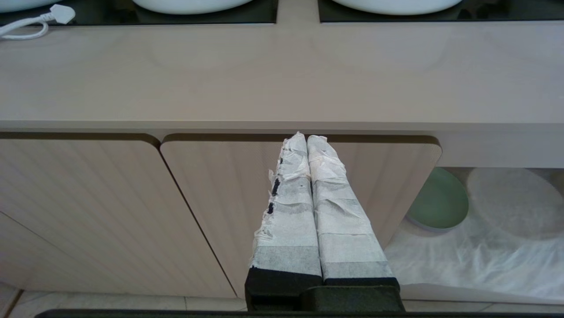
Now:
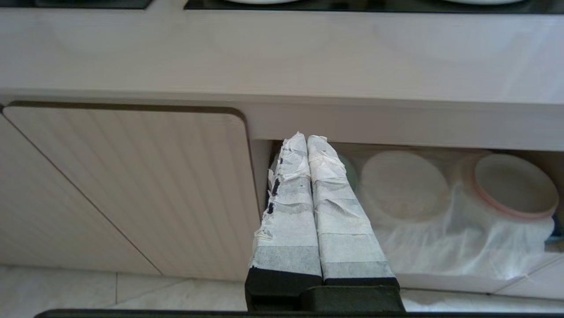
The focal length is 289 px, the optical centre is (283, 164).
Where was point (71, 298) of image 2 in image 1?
out of view
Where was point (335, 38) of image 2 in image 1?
[513, 54]
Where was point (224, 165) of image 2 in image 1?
[388, 195]
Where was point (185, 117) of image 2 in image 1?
[379, 148]
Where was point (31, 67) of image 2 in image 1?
[194, 96]
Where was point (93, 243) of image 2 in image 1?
[179, 271]
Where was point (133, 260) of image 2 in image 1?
[215, 286]
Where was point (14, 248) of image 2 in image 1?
[87, 276]
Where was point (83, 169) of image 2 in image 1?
[217, 202]
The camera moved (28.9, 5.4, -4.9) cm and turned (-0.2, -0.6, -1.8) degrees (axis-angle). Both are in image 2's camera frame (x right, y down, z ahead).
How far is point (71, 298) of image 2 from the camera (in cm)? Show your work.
Same point in image 1: out of view, so can't triangulate
Depth ≈ 110.2 cm
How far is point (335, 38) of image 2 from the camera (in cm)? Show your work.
Same point in image 1: (513, 54)
Lens distortion: small
Corrected for the turn = (513, 54) rotated by (0.2, 0.6, 1.8) degrees = (522, 59)
Shift in x = 522 − 335 = 187 px
Pixels from centre = 522 − 283 = 239 px
Depth = (focal length × move right − pixels from centre × move ahead) / shift = (289 × 28.9 − 239 × (-4.9)) / 187 = (8352.1 − (-1171.1)) / 187 = 9523.2 / 187 = 50.9 cm
